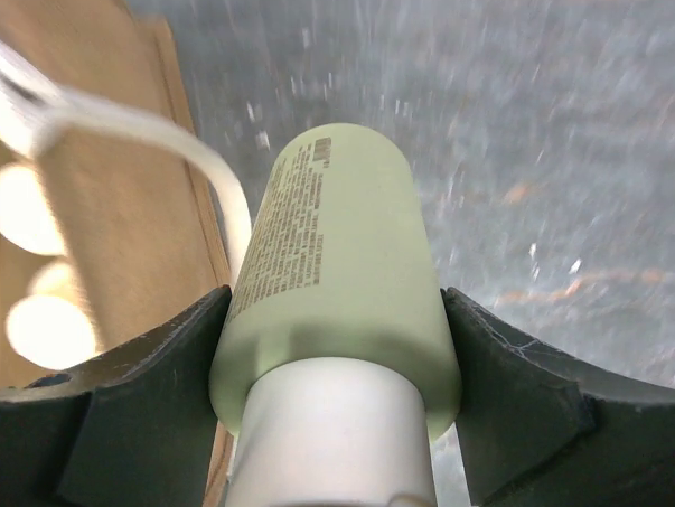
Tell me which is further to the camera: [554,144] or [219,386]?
[554,144]

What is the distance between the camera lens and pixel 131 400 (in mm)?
76

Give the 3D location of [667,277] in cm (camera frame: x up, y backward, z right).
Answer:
(-2.3, -42.3, 32.5)

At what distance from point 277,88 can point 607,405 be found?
359 millimetres

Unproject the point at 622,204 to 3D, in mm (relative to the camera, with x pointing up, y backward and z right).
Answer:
(46, -402, 267)

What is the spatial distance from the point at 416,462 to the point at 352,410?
17 millimetres

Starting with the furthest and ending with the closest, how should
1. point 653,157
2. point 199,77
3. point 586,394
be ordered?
point 653,157 → point 199,77 → point 586,394

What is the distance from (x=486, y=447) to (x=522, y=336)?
1.09 inches

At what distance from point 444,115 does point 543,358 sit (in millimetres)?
326

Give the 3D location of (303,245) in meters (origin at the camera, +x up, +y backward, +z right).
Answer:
(0.002, -0.127, -0.010)

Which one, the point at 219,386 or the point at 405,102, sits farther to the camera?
the point at 405,102

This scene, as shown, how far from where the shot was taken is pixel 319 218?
0.450 ft

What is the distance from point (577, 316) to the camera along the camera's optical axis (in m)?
0.431

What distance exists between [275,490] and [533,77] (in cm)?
39.3

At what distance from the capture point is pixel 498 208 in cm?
40.0

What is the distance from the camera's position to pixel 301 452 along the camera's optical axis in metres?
0.084

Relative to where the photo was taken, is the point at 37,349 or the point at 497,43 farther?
the point at 497,43

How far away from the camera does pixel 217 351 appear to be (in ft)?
0.372

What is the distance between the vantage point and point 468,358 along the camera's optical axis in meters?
0.116

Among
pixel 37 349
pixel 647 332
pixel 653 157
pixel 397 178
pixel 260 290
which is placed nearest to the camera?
pixel 260 290

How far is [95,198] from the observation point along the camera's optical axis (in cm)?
18.3

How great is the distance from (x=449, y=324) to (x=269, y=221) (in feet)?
0.222

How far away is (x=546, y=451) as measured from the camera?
7.3 centimetres
